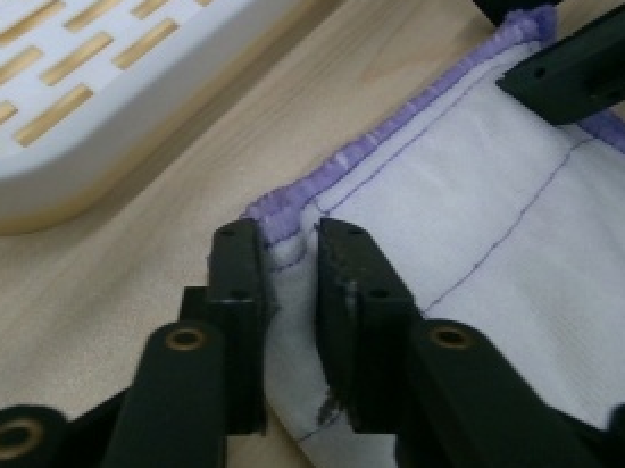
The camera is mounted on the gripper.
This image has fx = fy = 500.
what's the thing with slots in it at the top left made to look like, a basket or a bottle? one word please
basket
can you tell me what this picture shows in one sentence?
black gripper fingers are closing on the corner of a white cloth with purple edging on a light wooden surface, with part of a white slotted plastic item at the top left.
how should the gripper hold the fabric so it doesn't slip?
pinch it firmly near the thick stitched corner and lift it slowly.
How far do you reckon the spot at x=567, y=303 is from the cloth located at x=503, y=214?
2.2 cm
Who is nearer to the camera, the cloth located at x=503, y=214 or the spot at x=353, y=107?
the cloth located at x=503, y=214
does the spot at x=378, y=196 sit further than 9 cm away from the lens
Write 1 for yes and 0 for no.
1
